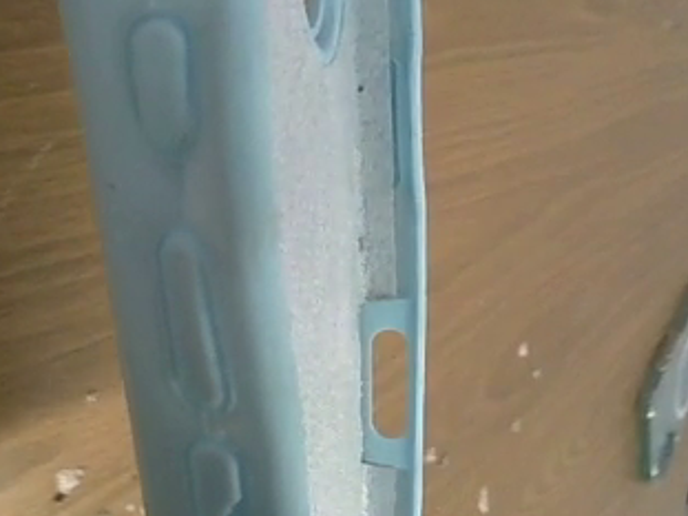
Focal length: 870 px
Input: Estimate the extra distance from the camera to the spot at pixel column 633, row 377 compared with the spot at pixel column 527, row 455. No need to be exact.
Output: Approximately 14 centimeters.
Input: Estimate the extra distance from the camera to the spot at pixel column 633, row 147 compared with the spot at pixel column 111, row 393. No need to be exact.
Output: Approximately 29 centimeters.
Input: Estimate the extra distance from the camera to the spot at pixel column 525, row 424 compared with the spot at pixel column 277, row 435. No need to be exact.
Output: Approximately 32 centimeters.
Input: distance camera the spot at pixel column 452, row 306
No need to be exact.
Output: Approximately 30 centimeters.
